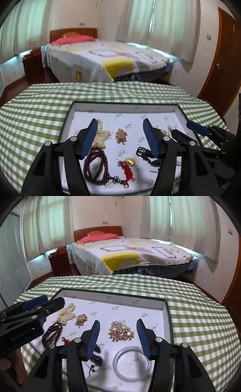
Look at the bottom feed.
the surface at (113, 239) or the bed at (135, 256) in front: bed at (135, 256)
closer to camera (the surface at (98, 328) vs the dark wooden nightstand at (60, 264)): surface at (98, 328)
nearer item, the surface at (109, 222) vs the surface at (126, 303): surface at (126, 303)
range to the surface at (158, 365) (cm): 4.6
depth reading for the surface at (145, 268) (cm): 54.1
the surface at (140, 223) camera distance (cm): 155.8
